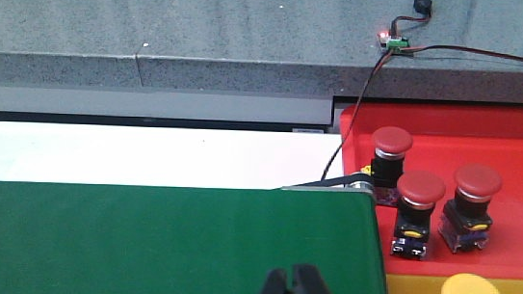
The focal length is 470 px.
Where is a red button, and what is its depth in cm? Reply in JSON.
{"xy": [423, 188], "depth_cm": 38.3}
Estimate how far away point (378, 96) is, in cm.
54.3
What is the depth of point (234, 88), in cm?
53.7
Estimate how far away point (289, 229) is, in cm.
35.9
